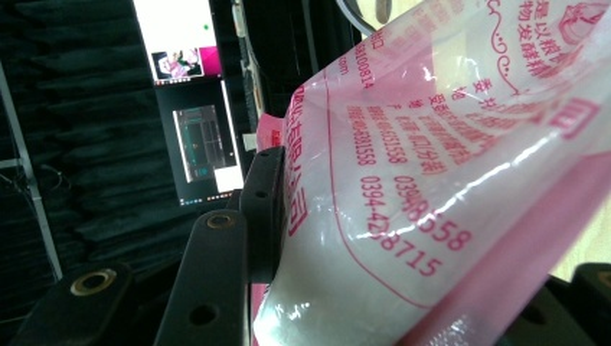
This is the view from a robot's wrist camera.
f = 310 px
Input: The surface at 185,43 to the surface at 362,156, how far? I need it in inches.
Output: Estimated: 98.4 in.
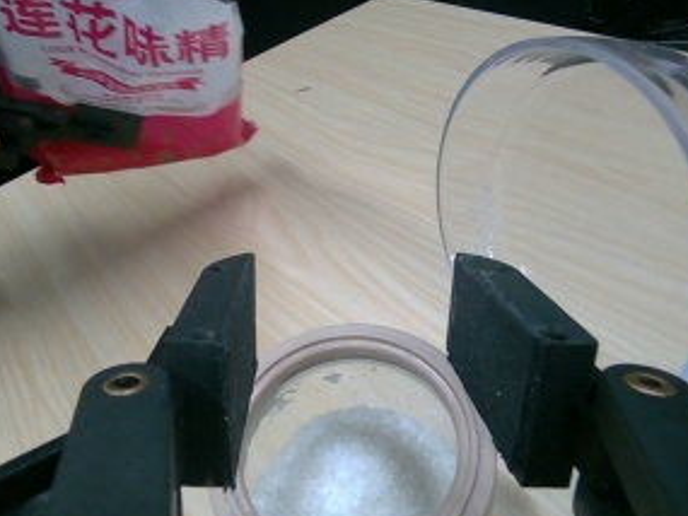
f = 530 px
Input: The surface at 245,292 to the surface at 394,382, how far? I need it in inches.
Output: Estimated: 3.5 in.
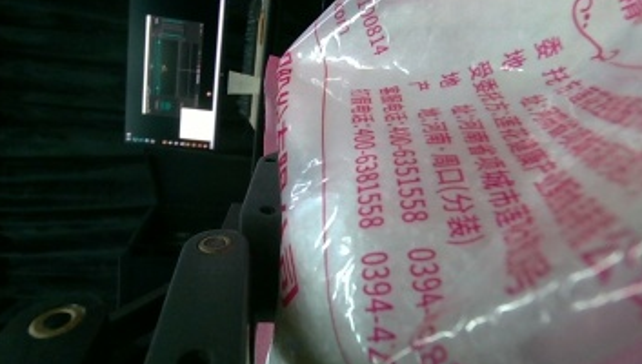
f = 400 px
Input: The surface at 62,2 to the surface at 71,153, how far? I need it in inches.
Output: Estimated: 39.3 in.
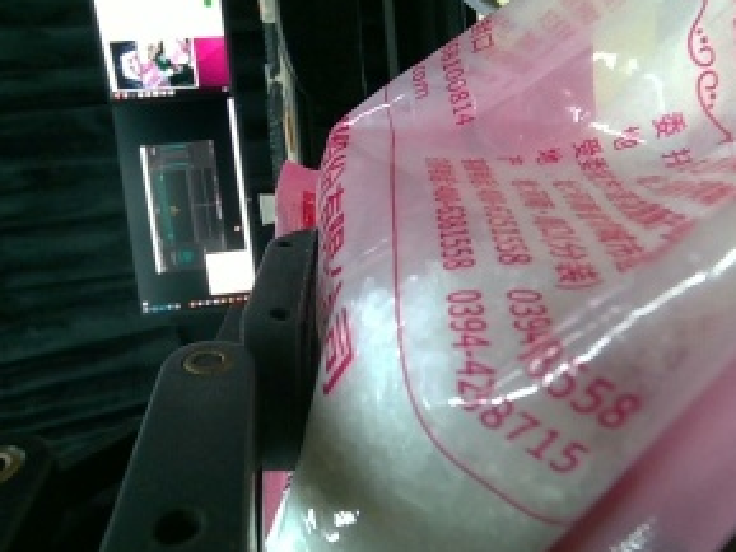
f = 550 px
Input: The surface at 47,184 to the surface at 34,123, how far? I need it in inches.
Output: Estimated: 11.9 in.
